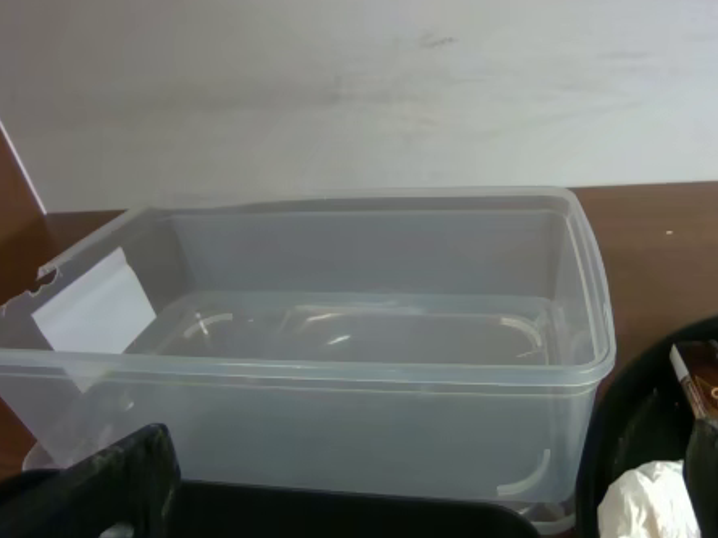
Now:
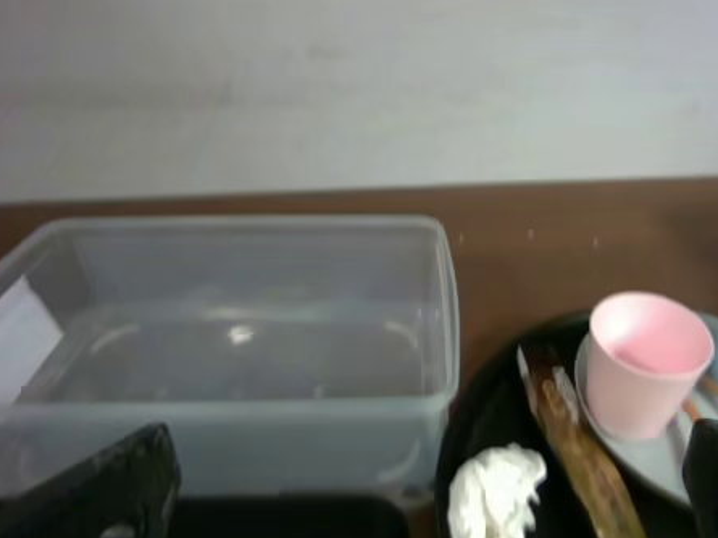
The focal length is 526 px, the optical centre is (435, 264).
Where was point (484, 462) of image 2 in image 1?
[650, 475]
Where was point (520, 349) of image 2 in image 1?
[674, 348]
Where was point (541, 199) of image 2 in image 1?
[678, 199]
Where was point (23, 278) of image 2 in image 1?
[120, 250]
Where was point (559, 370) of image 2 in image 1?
out of view
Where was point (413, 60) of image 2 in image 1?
[531, 45]
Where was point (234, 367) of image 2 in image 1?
[329, 358]
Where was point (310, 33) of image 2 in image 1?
[422, 21]
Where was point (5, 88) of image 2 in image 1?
[135, 93]
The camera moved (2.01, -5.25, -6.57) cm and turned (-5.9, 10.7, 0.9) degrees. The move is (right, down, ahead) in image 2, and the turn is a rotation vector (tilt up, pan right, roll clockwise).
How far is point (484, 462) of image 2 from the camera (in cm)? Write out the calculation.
In image 1: (650, 475)
Lens distortion: small
Without the rotation = (650, 475) rotated by (5.9, -10.7, -0.9) degrees = (540, 402)
Disparity in y = 402 - 462 = -60 px
Pixels from centre = 402 - 264 = 138 px
Depth = (focal length × move down - pixels from centre × move ahead) / disparity = (526 × (-5.25) - 138 × (-6.57)) / (-60) = (-2761.5 - (-906.66)) / (-60) = -1854.84 / (-60) = 30.9 cm
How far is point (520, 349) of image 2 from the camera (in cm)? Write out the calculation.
In image 1: (674, 348)
Lens distortion: small
Without the rotation = (674, 348) rotated by (5.9, -10.7, -0.9) degrees = (563, 287)
Disparity in y = 287 - 349 = -62 px
Pixels from centre = 287 - 264 = 23 px
Depth = (focal length × move down - pixels from centre × move ahead) / disparity = (526 × (-5.25) - 23 × (-6.57)) / (-62) = (-2761.5 - (-151.11)) / (-62) = -2610.39 / (-62) = 42.1 cm
